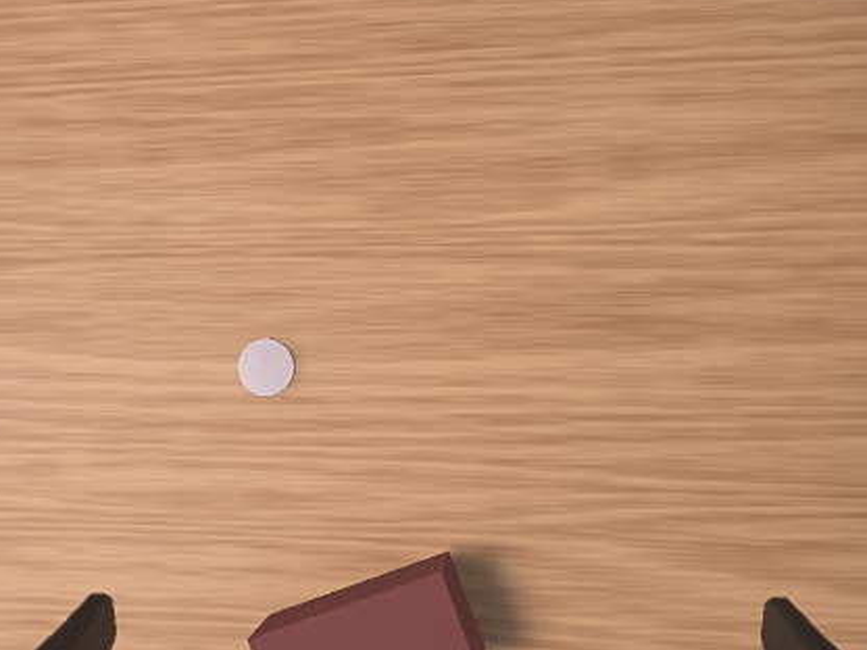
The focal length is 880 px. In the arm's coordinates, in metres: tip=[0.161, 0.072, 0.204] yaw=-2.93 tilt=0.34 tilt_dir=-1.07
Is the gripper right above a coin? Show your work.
Coin: at (265, 367)
Spot straight below the gripper: (491, 436)
Offset right in the picture: about -0.081 m
Offset up in the picture: about 0.024 m
Picture right, in the arm's axes = (cos(yaw), sin(yaw)) = (cos(-2.93), sin(-2.93)) = (-0.978, -0.210)
Picture up, in the arm's axes = (-sin(yaw), cos(yaw)) = (0.210, -0.978)
Move = offset right * picture right + offset up * picture up = -0.081 * (-0.978, -0.210) + 0.024 * (0.210, -0.978) = (0.084, -0.006) m
Target = tip + move = (0.161, 0.072) + (0.084, -0.006) = (0.245, 0.066) m
Length of the move = sqrt(0.084^2 + (-0.006)^2) = 0.084 m
Lined up (within 0.02 m)? 0.084 >= 0.02, so no
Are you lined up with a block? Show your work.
Block: at (367, 646)
Spot straight below the gripper: (491, 436)
Offset right in the picture: about -0.039 m
Offset up in the picture: about -0.064 m
Picture right, in the arm's axes = (cos(yaw), sin(yaw)) = (cos(-2.93), sin(-2.93)) = (-0.978, -0.210)
Picture up, in the arm's axes = (-sin(yaw), cos(yaw)) = (0.210, -0.978)
Move = offset right * picture right + offset up * picture up = -0.039 * (-0.978, -0.210) + (-0.064) * (0.210, -0.978) = (0.025, 0.071) m
Target = tip + move = (0.161, 0.072) + (0.025, 0.071) = (0.186, 0.143) m
Length of the move = sqrt(0.025^2 + 0.071^2) = 0.075 m
Lined up (within 0.02 m)? 0.075 >= 0.02, so no
